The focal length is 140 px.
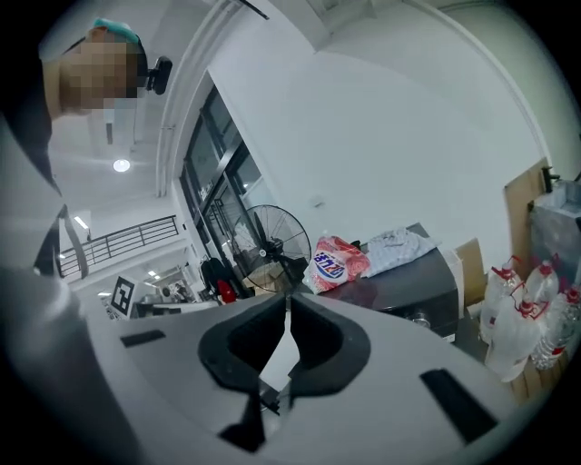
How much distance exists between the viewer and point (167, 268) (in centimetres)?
363.9

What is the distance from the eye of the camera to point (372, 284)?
1.186 feet

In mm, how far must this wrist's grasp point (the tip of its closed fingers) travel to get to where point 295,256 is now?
1029

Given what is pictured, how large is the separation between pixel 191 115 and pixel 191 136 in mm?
658

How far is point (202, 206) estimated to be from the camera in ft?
9.97

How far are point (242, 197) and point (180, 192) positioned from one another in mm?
3341

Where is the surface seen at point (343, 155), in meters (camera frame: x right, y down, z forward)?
(0.391, -0.530, 0.893)

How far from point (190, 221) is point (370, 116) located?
4.84 meters

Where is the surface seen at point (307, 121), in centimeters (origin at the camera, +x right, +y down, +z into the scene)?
(14.3, -88.3, 95.4)

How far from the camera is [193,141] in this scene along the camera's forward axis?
9.478ft

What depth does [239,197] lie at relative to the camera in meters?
2.19

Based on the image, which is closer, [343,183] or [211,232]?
[343,183]

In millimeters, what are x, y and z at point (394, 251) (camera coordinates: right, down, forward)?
(376, 82, 419)

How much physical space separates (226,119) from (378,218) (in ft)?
9.65

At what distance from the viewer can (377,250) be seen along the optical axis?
0.51 meters

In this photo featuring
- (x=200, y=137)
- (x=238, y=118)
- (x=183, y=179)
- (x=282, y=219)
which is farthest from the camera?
(x=183, y=179)

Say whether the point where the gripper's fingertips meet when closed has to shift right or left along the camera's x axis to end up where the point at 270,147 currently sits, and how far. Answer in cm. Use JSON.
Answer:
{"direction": "left", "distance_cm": 18.9}

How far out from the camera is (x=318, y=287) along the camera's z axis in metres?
0.48

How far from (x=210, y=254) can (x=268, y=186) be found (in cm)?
347.0

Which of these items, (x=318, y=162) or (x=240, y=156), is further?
(x=240, y=156)

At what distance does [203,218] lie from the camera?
3.21 metres

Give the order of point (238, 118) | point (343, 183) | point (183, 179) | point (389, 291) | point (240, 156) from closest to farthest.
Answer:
1. point (389, 291)
2. point (343, 183)
3. point (238, 118)
4. point (240, 156)
5. point (183, 179)

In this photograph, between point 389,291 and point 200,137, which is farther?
point 200,137

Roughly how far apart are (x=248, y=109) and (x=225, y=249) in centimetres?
285.4

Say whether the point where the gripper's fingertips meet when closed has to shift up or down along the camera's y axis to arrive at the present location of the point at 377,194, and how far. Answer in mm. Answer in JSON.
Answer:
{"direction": "up", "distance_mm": 285}

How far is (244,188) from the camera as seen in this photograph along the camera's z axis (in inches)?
86.28

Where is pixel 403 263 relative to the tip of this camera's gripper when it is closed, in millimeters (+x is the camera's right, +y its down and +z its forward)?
(359, 57, 240)
